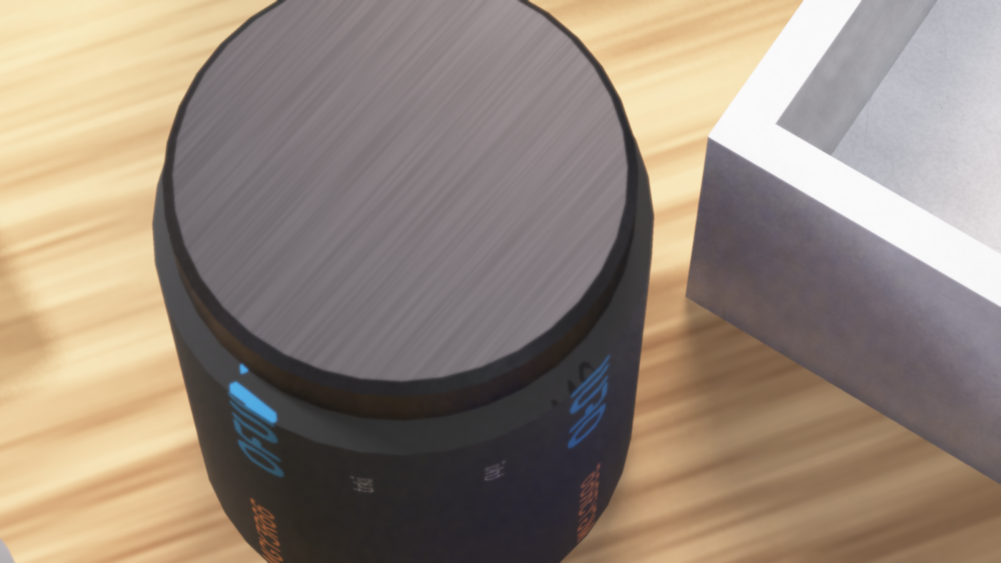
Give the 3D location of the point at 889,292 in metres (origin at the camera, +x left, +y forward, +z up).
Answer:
(-0.074, 0.581, -0.002)

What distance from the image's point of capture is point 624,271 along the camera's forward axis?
1.738 feet

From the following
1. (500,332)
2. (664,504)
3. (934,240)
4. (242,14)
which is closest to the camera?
(500,332)

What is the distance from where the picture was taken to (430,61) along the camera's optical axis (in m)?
0.532

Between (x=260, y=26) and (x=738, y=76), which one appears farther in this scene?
(x=738, y=76)

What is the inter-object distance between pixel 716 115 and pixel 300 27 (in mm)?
148

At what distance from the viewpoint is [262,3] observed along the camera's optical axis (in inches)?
26.34

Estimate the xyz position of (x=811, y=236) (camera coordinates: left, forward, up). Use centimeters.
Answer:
(-5.9, 58.1, 0.8)

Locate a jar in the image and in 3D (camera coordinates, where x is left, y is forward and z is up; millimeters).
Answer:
(407, 280), at (16, 515, 0)

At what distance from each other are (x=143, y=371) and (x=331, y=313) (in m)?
0.130

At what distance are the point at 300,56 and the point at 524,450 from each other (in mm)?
79

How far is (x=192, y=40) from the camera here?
66.5 centimetres

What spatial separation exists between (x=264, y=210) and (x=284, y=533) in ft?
0.283

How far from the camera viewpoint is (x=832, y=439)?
2.060 ft

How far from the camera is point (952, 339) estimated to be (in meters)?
0.582

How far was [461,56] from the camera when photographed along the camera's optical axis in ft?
1.747

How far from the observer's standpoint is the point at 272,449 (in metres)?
0.540

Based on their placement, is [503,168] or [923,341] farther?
[923,341]
